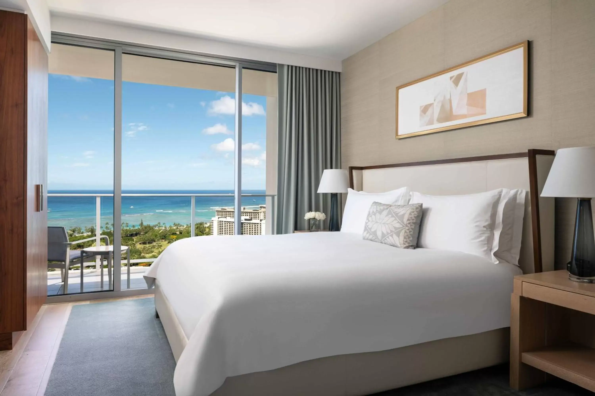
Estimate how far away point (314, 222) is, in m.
4.512
